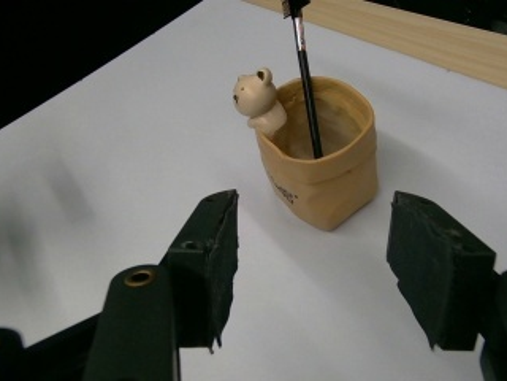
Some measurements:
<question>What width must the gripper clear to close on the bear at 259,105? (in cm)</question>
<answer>2.2 cm</answer>
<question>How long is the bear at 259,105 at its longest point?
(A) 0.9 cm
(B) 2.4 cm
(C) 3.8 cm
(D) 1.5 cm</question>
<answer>(C)</answer>
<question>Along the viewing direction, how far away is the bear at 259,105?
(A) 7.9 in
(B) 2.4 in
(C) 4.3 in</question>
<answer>(A)</answer>
